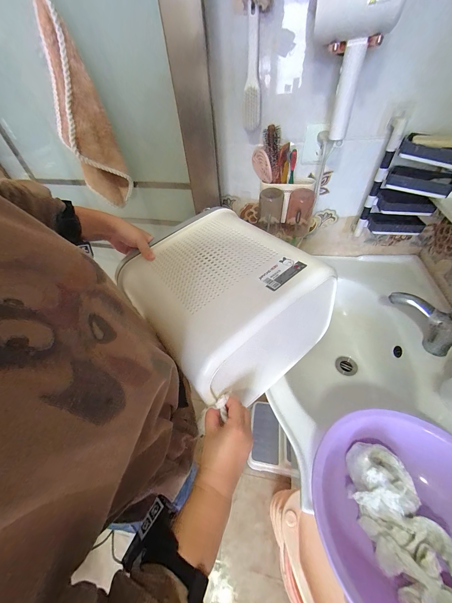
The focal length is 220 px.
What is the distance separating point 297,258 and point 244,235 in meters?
0.135

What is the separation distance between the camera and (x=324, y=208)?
0.629m

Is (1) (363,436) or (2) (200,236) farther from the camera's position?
(2) (200,236)

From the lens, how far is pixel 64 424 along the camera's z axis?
14.9cm

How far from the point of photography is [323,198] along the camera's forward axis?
0.609 m

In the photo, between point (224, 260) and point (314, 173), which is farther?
point (314, 173)

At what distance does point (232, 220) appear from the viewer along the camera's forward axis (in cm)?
53.0

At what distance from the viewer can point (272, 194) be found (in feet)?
1.811

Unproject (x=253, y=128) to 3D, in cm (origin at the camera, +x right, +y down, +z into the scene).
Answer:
(6.4, -39.7, 51.1)

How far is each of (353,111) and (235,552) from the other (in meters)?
1.482

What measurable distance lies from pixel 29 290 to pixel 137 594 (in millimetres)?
282

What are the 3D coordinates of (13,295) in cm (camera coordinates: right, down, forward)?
(-16.0, -0.4, 16.7)

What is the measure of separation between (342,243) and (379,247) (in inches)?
4.16

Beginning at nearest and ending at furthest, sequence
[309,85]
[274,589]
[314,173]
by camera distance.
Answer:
[309,85], [314,173], [274,589]

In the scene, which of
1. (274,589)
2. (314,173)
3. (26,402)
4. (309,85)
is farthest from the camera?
(274,589)

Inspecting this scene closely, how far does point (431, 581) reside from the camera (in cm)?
26.1

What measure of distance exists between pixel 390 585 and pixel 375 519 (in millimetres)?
61

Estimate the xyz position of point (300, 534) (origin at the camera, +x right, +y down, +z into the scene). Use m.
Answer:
(0.153, 0.482, 0.459)

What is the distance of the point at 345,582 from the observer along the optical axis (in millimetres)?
250

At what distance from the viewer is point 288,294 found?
34.4cm

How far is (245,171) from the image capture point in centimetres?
60.6

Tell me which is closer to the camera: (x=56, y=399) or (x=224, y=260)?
(x=56, y=399)

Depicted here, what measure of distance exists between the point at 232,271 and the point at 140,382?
0.821ft
